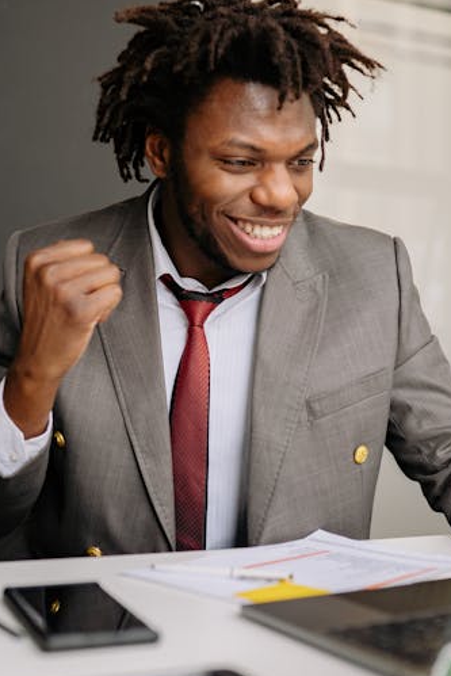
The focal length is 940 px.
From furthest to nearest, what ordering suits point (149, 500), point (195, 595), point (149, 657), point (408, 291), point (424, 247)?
point (424, 247), point (408, 291), point (149, 500), point (195, 595), point (149, 657)

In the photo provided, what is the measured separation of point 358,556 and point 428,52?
7.63 feet

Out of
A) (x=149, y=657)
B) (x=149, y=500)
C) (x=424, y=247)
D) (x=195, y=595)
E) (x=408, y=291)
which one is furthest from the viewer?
(x=424, y=247)

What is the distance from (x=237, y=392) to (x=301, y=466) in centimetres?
17

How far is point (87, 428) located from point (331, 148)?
1.69 metres

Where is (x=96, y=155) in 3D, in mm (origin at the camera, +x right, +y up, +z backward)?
(-344, 489, -2491)

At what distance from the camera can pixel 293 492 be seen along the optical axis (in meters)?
1.49

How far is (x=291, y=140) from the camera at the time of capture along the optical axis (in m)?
1.58

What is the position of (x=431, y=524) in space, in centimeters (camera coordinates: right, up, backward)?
(63, -57, -287)

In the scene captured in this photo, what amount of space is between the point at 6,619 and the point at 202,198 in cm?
96

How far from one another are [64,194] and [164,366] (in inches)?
40.2

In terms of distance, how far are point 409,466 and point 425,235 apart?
5.16ft

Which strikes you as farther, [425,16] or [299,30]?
[425,16]

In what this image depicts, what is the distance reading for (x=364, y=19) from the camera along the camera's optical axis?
2.95 metres

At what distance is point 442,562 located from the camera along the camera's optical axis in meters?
1.07

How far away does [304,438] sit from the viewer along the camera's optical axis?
1.53m

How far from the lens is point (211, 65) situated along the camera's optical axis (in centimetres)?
156

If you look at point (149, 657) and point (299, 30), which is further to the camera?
point (299, 30)

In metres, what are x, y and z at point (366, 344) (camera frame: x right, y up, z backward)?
(0.24, -0.01, -1.63)

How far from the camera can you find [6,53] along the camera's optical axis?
2424 millimetres

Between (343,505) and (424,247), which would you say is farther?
(424,247)

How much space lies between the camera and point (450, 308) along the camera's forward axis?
303 cm

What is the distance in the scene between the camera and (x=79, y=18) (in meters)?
2.50
